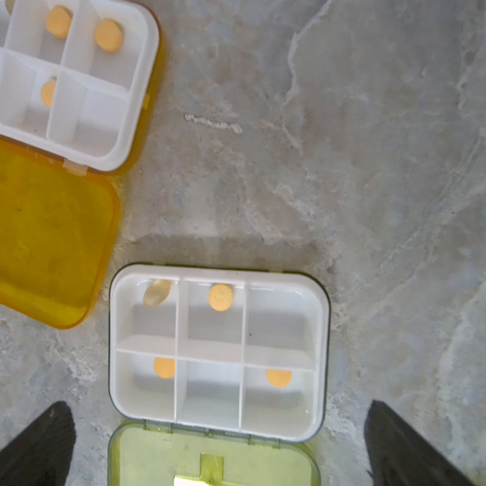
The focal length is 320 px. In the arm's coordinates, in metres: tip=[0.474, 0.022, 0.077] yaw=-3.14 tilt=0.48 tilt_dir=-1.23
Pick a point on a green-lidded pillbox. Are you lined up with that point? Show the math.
Green-lidded pillbox: at (218, 350)
Spot straight below the gripper: (234, 350)
Gap right in the image ~ -0.008 m
Gap up in the image ~ -0.001 m
Image right, in the arm's axes = (cos(yaw), sin(yaw)) = (cos(-3.14), sin(-3.14)) = (-1.000, -0.002)
Image up, in the arm's axes = (-sin(yaw), cos(yaw)) = (0.002, -1.000)
Move = gap right * image right + gap up * image up = -0.008 * (-1.000, -0.002) + (-0.001) * (0.002, -1.000) = (0.008, 0.001) m
Goal = tip + move = (0.474, 0.022) + (0.008, 0.001) = (0.482, 0.023) m
Length of the move = sqrt(0.008**2 + 0.001**2) = 0.008 m
Lined up (within 0.02 m)? 0.008 < 0.02, so yes
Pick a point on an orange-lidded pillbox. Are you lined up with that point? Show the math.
Orange-lidded pillbox: at (49, 65)
Spot straight below the gripper: (234, 350)
Gap right in the image ~ -0.084 m
Gap up in the image ~ 0.121 m
Image right, in the arm's axes = (cos(yaw), sin(yaw)) = (cos(-3.14), sin(-3.14)) = (-1.000, -0.002)
Image up, in the arm's axes = (-sin(yaw), cos(yaw)) = (0.002, -1.000)
Move = gap right * image right + gap up * image up = -0.084 * (-1.000, -0.002) + 0.121 * (0.002, -1.000) = (0.084, -0.121) m
Goal = tip + move = (0.474, 0.022) + (0.084, -0.121) = (0.558, -0.099) m
Length of the move = sqrt(0.084**2 + (-0.121)**2) = 0.147 m
Lined up (within 0.02 m)? 0.147 >= 0.02, so no
